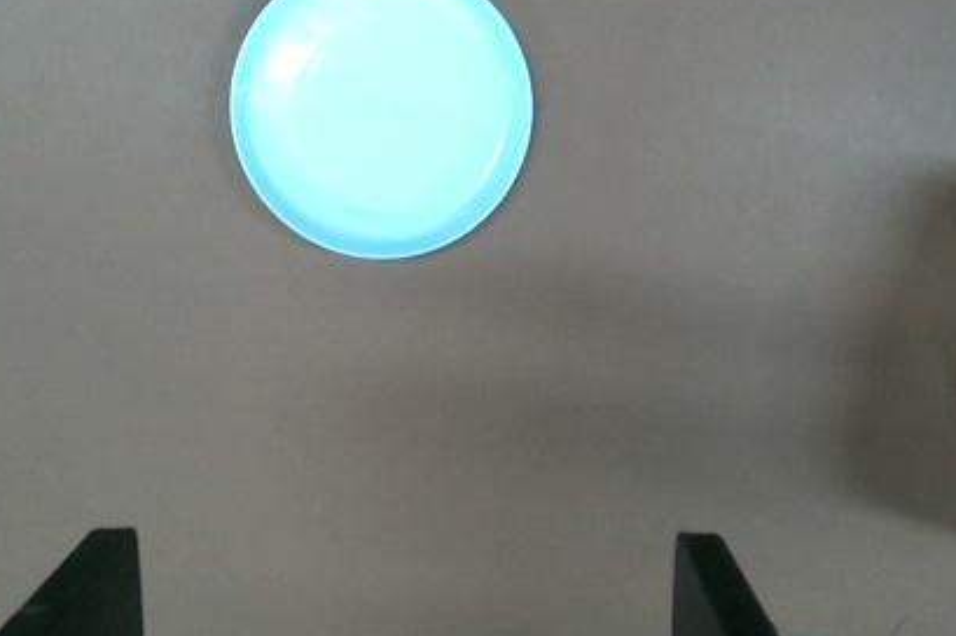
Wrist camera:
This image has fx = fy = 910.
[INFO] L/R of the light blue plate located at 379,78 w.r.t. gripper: left
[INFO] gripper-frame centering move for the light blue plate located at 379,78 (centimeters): 4.2 to the left and 12.8 up
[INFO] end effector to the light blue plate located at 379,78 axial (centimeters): 41.3
